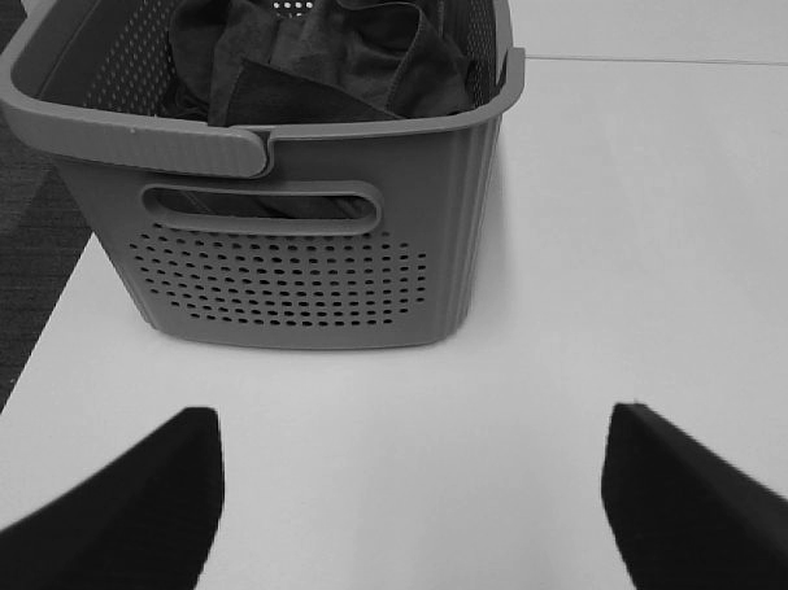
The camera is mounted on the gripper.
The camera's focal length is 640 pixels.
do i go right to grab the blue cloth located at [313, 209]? no
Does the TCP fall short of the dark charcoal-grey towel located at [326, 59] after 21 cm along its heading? yes
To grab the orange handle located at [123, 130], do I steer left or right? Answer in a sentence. For alignment with the orange handle located at [123, 130], the direction of travel is left.
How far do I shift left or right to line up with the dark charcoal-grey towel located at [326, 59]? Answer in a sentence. The left/right displacement of the dark charcoal-grey towel located at [326, 59] relative to the tool tip is 6.1 cm left.
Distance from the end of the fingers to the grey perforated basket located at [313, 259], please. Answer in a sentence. The distance from the fingertips to the grey perforated basket located at [313, 259] is 25.1 cm.
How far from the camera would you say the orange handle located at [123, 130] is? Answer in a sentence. By my estimate, the orange handle located at [123, 130] is 28.5 cm from the camera.
